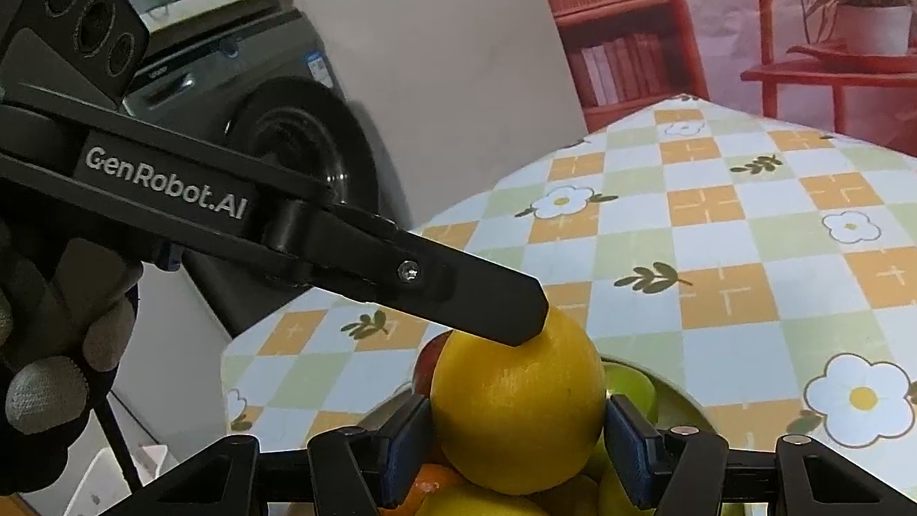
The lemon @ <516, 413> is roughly 44 mm across.
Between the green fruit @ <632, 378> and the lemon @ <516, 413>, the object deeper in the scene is the green fruit.
